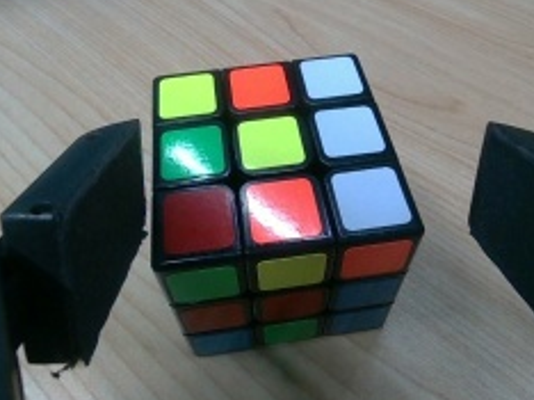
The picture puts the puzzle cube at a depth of 87 millimeters.
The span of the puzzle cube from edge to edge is 46 millimeters.
